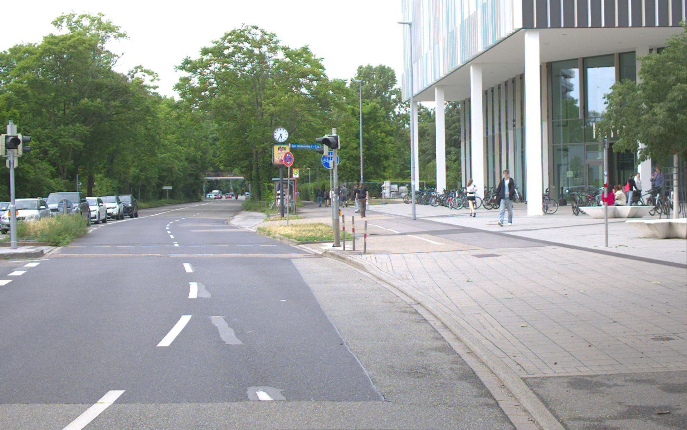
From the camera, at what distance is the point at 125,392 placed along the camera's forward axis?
9.30 m

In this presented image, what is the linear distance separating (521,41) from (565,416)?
171ft

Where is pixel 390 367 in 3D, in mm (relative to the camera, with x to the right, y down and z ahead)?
(432, 1350, 10642)

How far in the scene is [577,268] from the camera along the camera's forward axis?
20979 mm

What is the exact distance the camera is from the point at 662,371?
9849 mm

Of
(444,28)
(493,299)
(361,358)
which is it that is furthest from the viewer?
(444,28)

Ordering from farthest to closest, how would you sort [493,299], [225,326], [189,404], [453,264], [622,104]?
[622,104] > [453,264] > [493,299] > [225,326] > [189,404]

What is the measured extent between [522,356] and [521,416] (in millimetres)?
2746

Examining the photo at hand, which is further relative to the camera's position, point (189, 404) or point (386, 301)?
point (386, 301)

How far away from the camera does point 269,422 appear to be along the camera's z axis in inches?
318

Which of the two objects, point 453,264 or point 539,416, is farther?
point 453,264

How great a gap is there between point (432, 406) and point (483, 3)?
5688cm

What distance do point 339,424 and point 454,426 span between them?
2.48 ft

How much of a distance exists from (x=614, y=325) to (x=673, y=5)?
4333 centimetres

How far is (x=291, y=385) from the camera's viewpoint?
954 centimetres

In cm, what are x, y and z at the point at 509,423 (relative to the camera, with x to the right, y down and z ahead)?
(113, 141, 823)

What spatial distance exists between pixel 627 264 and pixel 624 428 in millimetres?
13562

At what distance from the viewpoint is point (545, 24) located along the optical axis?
5297 cm

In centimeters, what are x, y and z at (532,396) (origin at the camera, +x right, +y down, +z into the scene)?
(139, 134, 890)

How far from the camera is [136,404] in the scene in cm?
886

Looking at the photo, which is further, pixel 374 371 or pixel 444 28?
pixel 444 28

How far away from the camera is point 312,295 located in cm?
1831

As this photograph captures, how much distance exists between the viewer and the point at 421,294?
59.8ft
